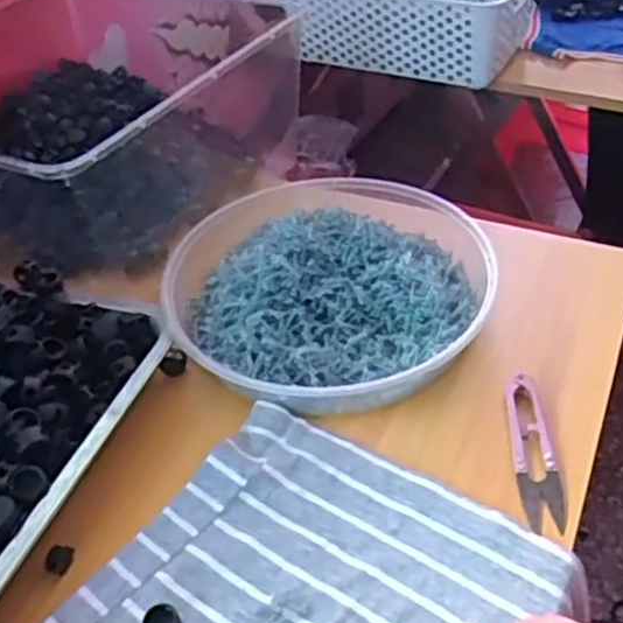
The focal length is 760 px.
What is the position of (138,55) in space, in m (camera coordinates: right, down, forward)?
(-0.202, -0.300, 0.881)

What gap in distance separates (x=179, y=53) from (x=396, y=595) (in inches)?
29.32

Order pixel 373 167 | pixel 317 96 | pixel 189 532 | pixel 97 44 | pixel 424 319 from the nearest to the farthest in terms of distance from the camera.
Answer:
pixel 189 532
pixel 424 319
pixel 97 44
pixel 317 96
pixel 373 167

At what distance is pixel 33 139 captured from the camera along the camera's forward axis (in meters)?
0.665

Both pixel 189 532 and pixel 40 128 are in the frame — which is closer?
pixel 189 532

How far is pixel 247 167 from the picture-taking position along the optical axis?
26.82 inches

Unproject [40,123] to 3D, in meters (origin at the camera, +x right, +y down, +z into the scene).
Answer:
(-0.239, -0.167, 0.678)

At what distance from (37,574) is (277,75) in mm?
706

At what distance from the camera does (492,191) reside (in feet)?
5.259

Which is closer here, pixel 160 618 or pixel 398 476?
pixel 160 618

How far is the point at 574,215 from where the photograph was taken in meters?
1.505

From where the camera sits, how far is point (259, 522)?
426mm

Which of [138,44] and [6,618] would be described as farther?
[138,44]

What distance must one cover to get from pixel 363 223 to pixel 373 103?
3.330 ft

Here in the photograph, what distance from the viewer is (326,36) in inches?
36.37

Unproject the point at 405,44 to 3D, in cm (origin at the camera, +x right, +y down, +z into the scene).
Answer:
(11.2, -32.0, 88.2)

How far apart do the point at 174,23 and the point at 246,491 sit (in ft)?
2.185

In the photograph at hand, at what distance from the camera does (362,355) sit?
0.488 metres

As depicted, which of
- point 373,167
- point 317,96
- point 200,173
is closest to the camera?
point 200,173

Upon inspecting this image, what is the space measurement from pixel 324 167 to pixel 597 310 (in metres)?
0.389

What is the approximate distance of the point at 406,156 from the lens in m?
1.591

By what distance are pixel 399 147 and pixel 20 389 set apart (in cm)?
125.5

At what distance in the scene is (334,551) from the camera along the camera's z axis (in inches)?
16.12
